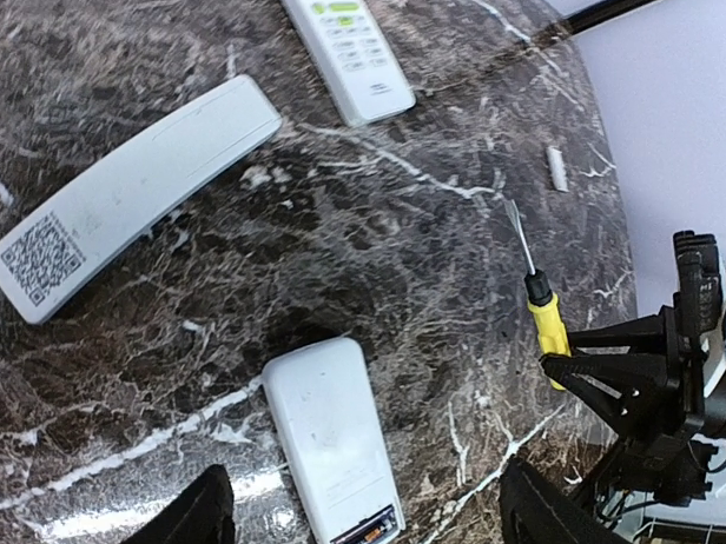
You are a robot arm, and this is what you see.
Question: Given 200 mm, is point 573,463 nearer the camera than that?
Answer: nope

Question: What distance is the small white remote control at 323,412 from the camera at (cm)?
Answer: approx. 18.9 cm

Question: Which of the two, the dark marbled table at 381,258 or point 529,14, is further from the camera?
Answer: point 529,14

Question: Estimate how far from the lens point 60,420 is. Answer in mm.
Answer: approx. 131 mm

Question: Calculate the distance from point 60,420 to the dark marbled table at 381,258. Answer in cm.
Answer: approx. 19.4 cm

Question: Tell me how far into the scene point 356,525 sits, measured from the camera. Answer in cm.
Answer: approx. 19.4 cm

